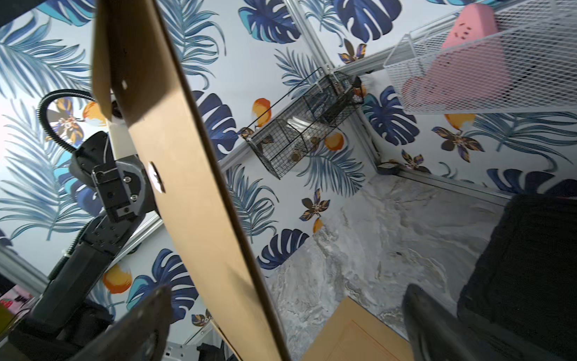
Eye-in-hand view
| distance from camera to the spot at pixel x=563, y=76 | 25.3 centimetres |
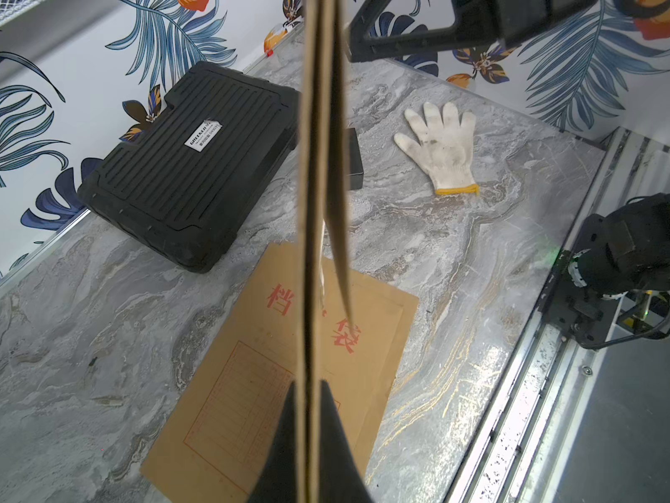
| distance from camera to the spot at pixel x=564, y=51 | 51.8 centimetres |
